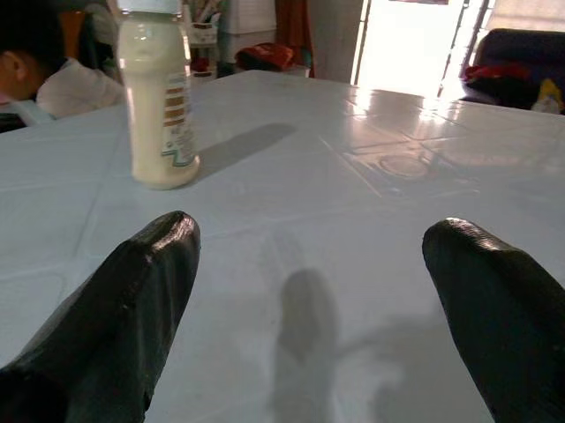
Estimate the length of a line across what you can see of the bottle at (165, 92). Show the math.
Real span: about 3.9 cm
Edges: (127, 96), (188, 90)
Apparent span = sqrt((188 - 127)^2 + (96 - 90)^2) = 61 px
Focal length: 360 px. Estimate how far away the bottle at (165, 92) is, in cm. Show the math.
Depth = focal length * real span / apparent span = 360 * 3.9 / 61 = 23.0 cm
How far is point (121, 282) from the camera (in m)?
0.065
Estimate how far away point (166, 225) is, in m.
0.089
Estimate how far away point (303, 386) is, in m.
0.143
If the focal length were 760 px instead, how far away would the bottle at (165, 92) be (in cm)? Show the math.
Depth = focal length * real span / apparent span = 760 * 3.9 / 61 = 48.6 cm
